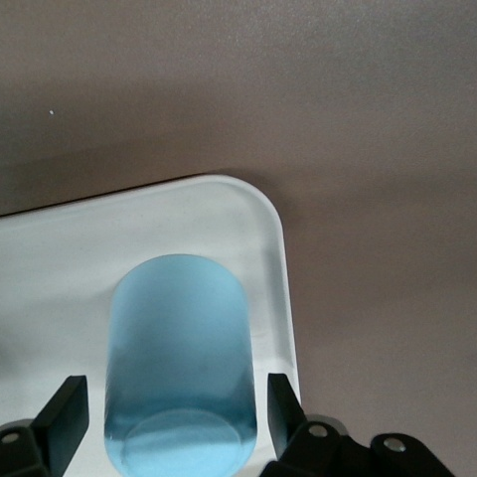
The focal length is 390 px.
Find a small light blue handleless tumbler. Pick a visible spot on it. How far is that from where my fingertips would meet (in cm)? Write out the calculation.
Where the fingertips would meet: at (178, 388), depth ≈ 16.4 cm
Small light blue handleless tumbler: at (179, 374), depth ≈ 13.4 cm
Forward = object depth − fingertip depth = 13.4 − 16.4 = -3.0 cm
Right of the fingertips ≈ 0.2 cm
Down from the fingertips ≈ -1.6 cm
Straight-line distance = √(forward² + right² + down²) = √((-3.0)² + 0.2² + (-1.6)²) = 3.4 cm
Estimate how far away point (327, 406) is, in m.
0.258
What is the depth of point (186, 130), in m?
0.177
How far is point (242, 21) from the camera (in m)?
0.160
